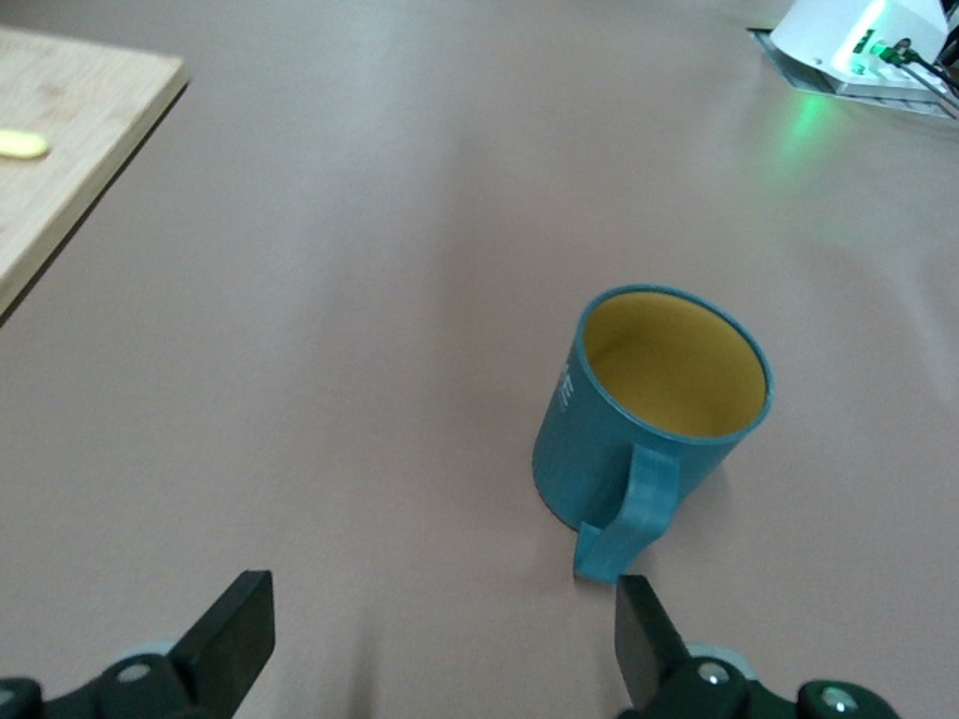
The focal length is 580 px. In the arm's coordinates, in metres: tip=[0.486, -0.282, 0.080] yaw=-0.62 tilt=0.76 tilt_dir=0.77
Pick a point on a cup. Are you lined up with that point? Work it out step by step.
Cup: at (664, 385)
Where the gripper would land, going straight down: (427, 648)
Offset right in the image ≈ 0.103 m
Offset up in the image ≈ 0.108 m
Image right, in the arm's axes = (cos(yaw), sin(yaw)) = (cos(-0.62), sin(-0.62)) = (0.814, -0.581)
Image up, in the arm's axes = (-sin(yaw), cos(yaw)) = (0.581, 0.814)
Move = offset right * image right + offset up * image up = 0.103 * (0.814, -0.581) + 0.108 * (0.581, 0.814) = (0.147, 0.028) m
Target = tip + move = (0.486, -0.282) + (0.147, 0.028) = (0.633, -0.254) m
Distance to move = sqrt(0.147^2 + 0.028^2) = 0.150 m
Lined up (within 0.02 m)? 0.150 >= 0.02, so no
